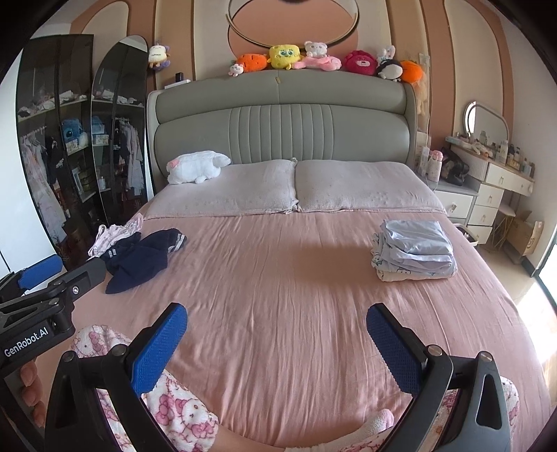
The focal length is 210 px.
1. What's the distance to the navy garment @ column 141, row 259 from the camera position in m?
~0.521 m
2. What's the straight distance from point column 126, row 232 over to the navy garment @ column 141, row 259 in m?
~0.287 m
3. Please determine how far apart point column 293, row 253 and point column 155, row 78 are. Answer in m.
~1.435 m
